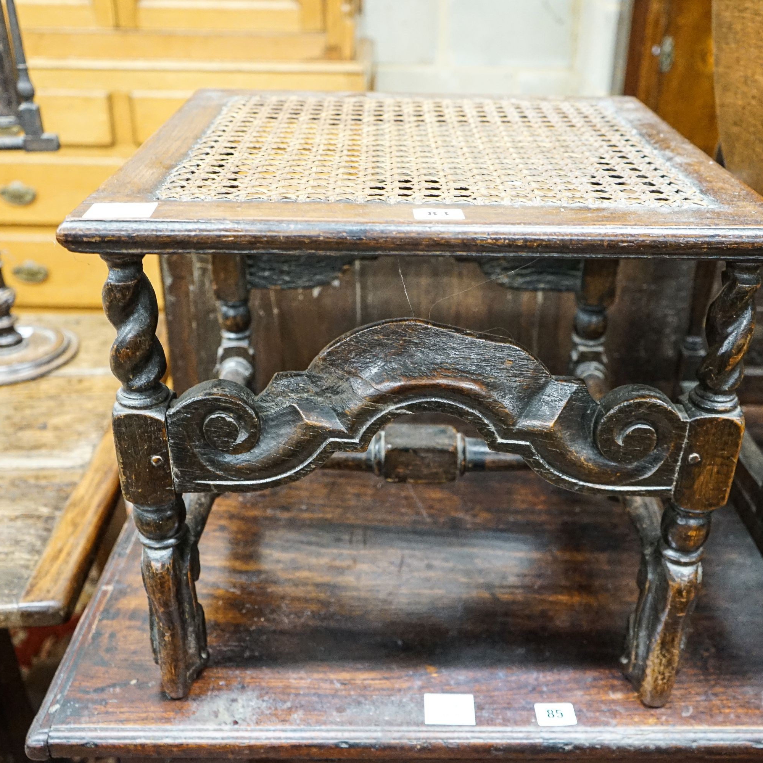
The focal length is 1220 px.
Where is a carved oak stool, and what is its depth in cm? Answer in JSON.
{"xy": [424, 365], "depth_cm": 77.7}
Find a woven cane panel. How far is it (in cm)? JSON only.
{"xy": [427, 155], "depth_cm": 87.8}
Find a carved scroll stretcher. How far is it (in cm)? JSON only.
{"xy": [424, 383], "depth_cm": 77.6}
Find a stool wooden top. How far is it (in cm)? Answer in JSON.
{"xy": [424, 182], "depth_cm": 80.6}
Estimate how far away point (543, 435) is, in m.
0.787
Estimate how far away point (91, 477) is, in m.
1.095
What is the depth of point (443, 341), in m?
0.779
